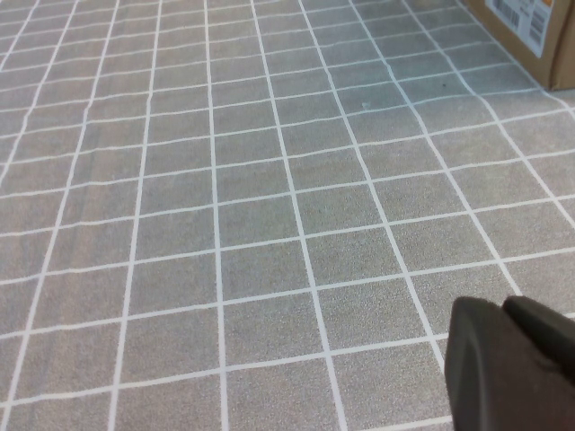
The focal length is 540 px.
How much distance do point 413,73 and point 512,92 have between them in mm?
75

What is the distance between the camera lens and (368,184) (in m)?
0.336

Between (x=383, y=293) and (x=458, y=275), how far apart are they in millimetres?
40

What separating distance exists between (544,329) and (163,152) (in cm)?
32.2

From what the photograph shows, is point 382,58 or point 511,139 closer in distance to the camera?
point 511,139

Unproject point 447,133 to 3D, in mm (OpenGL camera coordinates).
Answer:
(109, 63, -367)

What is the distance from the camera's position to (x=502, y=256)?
0.931 feet

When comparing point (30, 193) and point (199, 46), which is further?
point (199, 46)

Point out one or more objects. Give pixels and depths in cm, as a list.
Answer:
- shoe box (530, 37): 40.2 cm

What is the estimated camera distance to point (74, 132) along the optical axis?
0.410 m

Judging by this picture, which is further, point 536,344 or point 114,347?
point 114,347

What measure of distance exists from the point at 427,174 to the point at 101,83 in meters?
0.287

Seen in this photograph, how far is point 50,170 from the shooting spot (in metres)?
0.376

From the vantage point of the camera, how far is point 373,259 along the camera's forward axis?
0.290m

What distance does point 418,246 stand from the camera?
29.4 centimetres

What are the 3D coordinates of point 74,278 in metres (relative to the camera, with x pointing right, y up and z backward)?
(-0.115, -0.028, -0.299)

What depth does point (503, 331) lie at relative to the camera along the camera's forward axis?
0.094 meters

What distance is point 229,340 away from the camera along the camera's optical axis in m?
0.260
